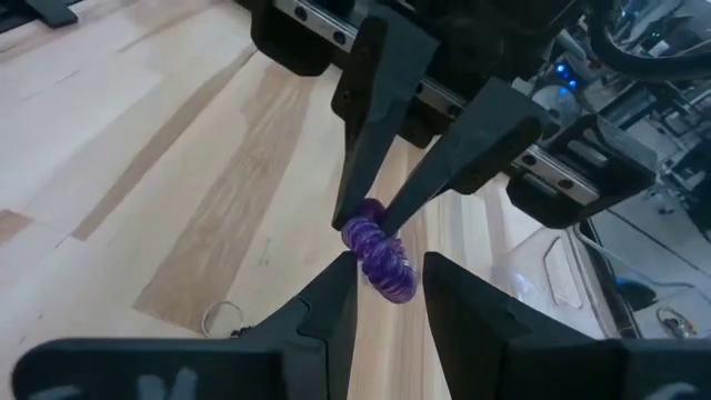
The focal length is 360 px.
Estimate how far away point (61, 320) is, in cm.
18.6
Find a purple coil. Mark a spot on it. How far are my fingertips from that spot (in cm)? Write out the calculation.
Where the fingertips would meet: pixel (391, 264), depth ≈ 10.9 cm
Purple coil: pixel (391, 273), depth ≈ 9.8 cm
Forward = object depth - fingertip depth = 9.8 - 10.9 = -1.1 cm
Right of the fingertips ≈ -0.1 cm
Down from the fingertips ≈ 0.1 cm
Total distance = sqrt(forward^2 + right^2 + down^2) = sqrt((-1.1)^2 + (-0.1)^2 + 0.1^2) = 1.1 cm
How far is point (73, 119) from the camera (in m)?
0.254
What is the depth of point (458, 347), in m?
0.079
